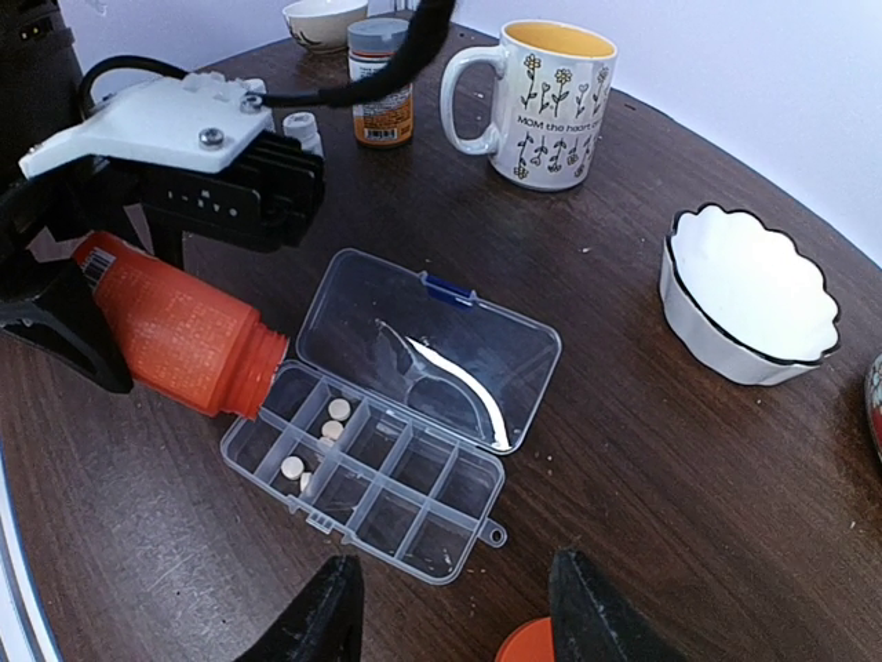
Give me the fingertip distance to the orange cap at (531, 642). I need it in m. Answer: Approx. 0.120 metres
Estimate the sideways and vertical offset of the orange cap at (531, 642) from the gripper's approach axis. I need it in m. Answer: Right: 0.035 metres / down: 0.108 metres
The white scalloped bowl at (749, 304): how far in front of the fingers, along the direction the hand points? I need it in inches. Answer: Approx. 8.2 inches
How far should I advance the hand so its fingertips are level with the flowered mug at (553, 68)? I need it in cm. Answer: Approx. 25.4 centimetres
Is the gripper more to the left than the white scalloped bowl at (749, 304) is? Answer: Yes
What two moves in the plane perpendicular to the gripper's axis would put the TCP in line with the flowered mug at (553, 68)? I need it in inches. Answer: Right: 2.6 inches / up: 5.3 inches
